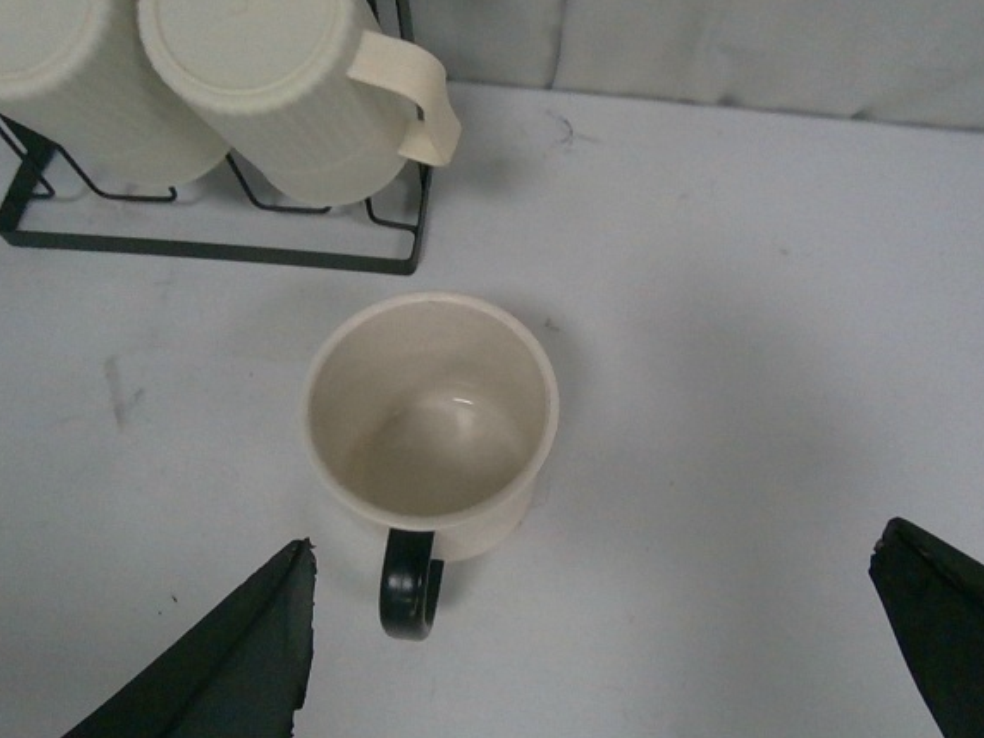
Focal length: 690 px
With only leftward moves allowed in the camera's view, which of the white mug at 54,59 or the cup at 432,389 should be moved to close the gap between them?
A: the white mug B: the cup
B
If the camera had to dodge the white mug at 54,59, which way should it dodge, left or right?
A: left B: right
B
Which side of the gripper, from the camera's view, would an incorrect description put the cup at 432,389 on, right or left?
A: left B: right
B
